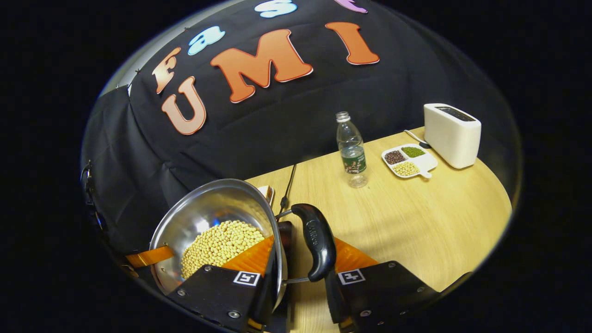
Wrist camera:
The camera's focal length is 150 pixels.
Camera-to-spot at pixel (292, 108) range, in m?
0.521 m
Camera-to-pot at pixel (208, 208) range, in m?
0.206 m
Camera-to-cooktop at pixel (286, 231) range, in m?
0.296 m
Camera-to-spot at pixel (233, 160) range, in m?
0.660 m
